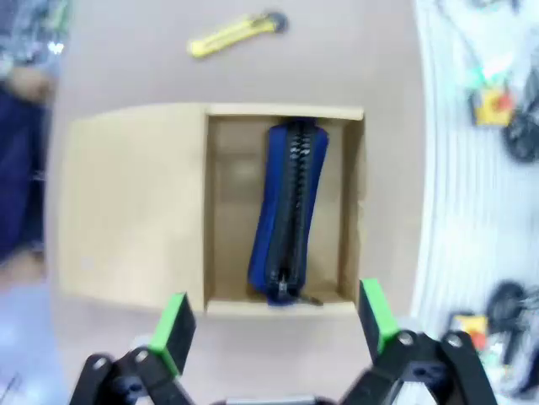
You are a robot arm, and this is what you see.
Let's figure out how wide the navy zippered pouch is.
a: 83 millimeters
b: 56 millimeters
Answer:
b
How far away from the viewer does the box sit?
a: 329 millimeters
b: 473 millimeters
Answer:
a
The navy zippered pouch length?
a: 307 millimeters
b: 212 millimeters
Answer:
b
